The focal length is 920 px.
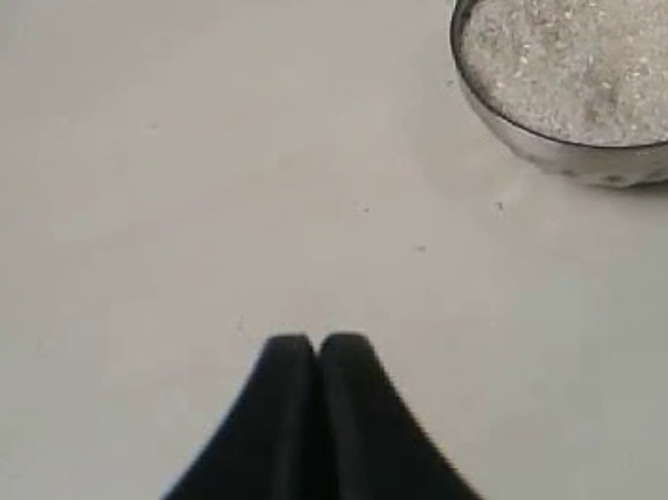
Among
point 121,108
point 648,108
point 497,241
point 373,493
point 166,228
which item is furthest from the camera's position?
point 121,108

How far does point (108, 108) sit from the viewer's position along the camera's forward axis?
1.721 feet

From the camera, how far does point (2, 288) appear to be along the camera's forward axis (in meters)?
0.48

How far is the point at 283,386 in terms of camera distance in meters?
0.10

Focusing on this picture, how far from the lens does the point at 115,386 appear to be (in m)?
0.44

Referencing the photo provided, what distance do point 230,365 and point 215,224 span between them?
0.08m

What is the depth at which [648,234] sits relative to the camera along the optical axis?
41.6cm

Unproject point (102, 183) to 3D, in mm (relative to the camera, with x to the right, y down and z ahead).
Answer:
(-126, -36, 498)

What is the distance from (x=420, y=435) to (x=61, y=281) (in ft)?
1.34

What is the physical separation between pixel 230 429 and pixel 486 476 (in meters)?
0.30

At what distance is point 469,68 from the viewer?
0.41m

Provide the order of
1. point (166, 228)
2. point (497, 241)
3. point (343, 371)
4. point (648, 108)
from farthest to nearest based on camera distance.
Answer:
point (166, 228)
point (497, 241)
point (648, 108)
point (343, 371)

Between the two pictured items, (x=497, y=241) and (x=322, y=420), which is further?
(x=497, y=241)

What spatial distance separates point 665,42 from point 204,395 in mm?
256

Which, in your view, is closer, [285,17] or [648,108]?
[648,108]

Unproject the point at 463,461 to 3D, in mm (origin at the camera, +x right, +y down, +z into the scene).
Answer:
(52, 84, 386)

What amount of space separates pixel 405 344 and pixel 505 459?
0.06 m

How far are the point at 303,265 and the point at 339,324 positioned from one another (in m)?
0.04

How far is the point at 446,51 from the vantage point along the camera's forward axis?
0.49 m

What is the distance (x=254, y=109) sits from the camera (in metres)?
0.50

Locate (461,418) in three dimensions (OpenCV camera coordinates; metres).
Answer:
(0.053, 0.069, 0.394)

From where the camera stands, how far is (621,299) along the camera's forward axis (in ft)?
1.33

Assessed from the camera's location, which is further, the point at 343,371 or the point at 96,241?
the point at 96,241
